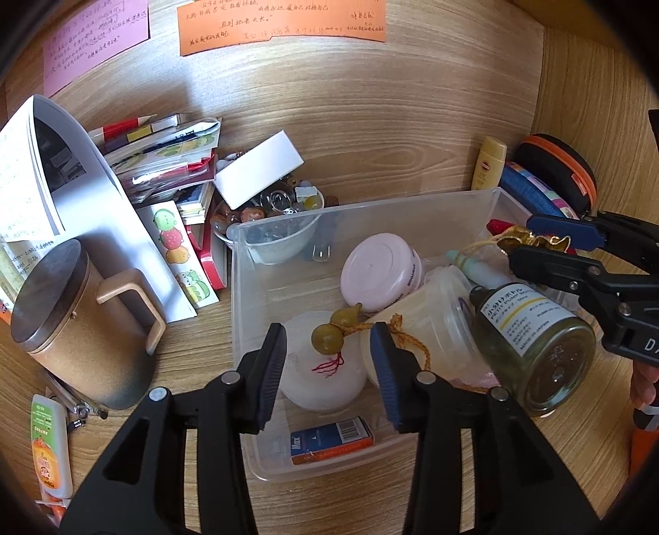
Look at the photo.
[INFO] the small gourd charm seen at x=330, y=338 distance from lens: 14.0 centimeters
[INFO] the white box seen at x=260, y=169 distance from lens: 18.6 centimeters
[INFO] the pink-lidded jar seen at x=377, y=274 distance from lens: 17.2 centimeters
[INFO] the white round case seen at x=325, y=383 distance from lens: 13.8 centimeters
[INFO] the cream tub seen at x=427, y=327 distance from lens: 11.1 centimeters
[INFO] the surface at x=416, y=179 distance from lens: 32.4 centimeters
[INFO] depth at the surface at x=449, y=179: 34.1 centimeters
